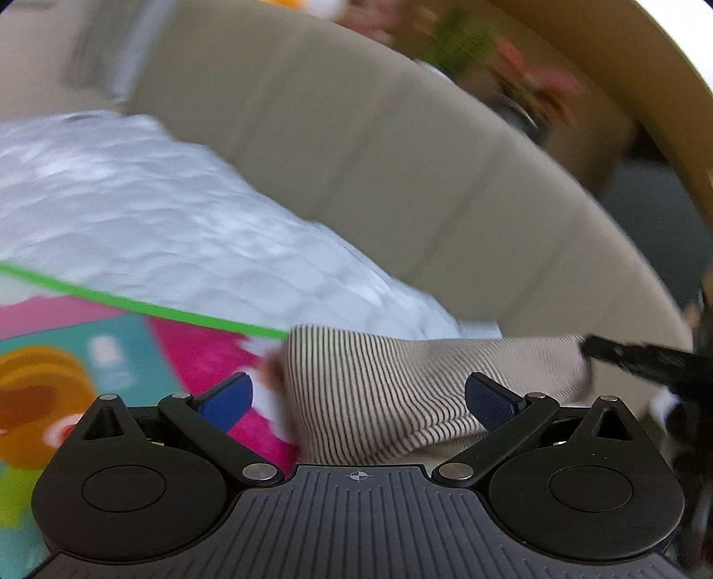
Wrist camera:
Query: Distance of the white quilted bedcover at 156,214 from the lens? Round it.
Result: It's about 32 centimetres away.
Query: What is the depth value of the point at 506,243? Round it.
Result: The camera is 52 centimetres from the point at 506,243.
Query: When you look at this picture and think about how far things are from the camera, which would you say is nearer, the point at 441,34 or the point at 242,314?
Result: It's the point at 242,314.
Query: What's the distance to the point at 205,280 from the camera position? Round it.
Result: Roughly 30 centimetres from the viewpoint.
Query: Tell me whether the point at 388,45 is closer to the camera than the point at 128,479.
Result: No
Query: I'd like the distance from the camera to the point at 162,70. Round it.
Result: I'd estimate 48 centimetres.
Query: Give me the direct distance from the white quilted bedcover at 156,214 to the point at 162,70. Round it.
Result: Just about 44 centimetres.
